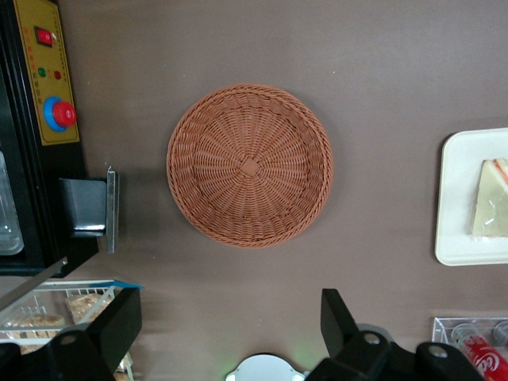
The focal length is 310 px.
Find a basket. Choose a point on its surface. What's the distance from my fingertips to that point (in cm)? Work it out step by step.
Where the fingertips would meet: pixel (233, 293), depth ≈ 16.3 cm
Basket: pixel (249, 168), depth ≈ 57.9 cm
Ahead = object depth − fingertip depth = 57.9 − 16.3 = 41.6 cm
Right of the fingertips ≈ 0.0 cm
Down from the fingertips ≈ -10.1 cm
Distance = √(ahead² + right² + down²) = √(41.6² + 0.0² + (-10.1)²) = 42.8 cm
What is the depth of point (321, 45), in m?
0.526
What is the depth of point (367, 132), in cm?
56.0
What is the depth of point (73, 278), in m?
0.696
